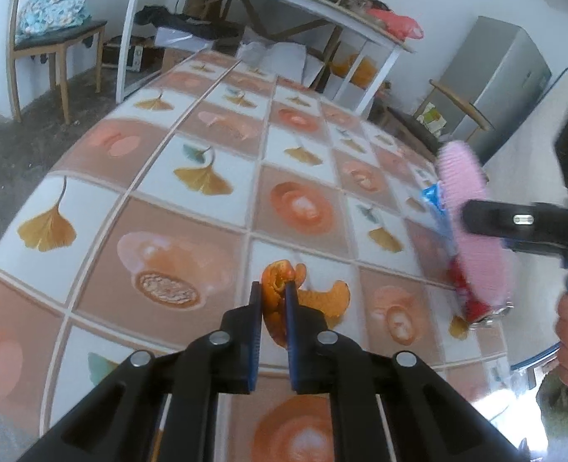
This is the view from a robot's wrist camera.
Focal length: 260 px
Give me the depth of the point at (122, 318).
~12 cm

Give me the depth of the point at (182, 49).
~89 cm

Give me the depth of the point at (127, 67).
~117 cm

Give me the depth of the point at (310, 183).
~27 cm

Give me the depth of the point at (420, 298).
~23 cm

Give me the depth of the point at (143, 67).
~122 cm

